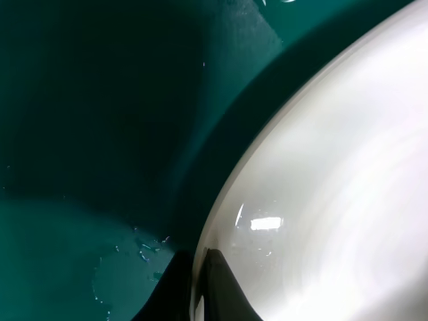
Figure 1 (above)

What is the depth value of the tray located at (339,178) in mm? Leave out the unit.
96
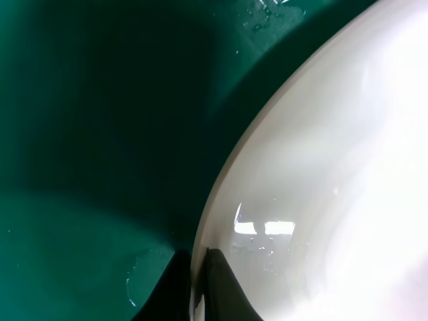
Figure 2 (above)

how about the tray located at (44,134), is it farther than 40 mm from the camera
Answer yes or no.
yes
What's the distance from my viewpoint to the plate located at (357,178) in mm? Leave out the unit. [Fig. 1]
97
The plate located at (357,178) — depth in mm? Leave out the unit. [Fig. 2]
98
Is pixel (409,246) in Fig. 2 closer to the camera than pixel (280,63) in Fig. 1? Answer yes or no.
no
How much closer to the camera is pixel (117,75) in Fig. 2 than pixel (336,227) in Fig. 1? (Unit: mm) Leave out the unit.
25
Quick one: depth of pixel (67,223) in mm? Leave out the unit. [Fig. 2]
93
